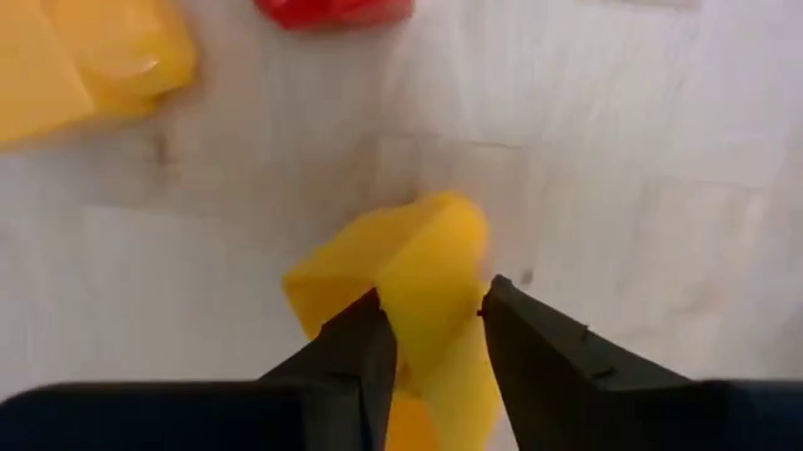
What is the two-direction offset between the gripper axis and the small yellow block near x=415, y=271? Left 0.8 cm, up 1.2 cm.
